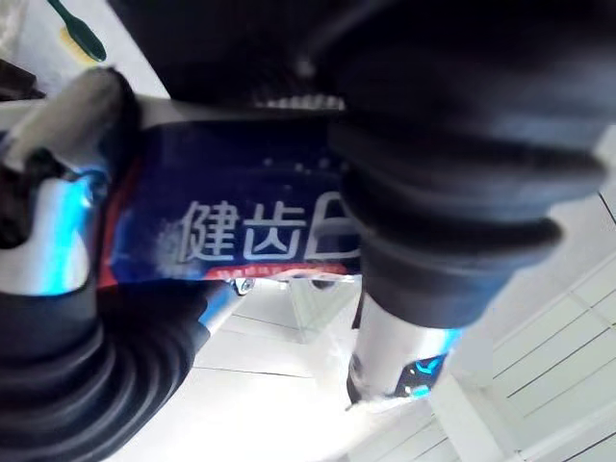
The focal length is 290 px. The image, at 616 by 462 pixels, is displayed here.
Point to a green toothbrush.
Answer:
[78,35]

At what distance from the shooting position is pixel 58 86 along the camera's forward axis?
43.2 centimetres
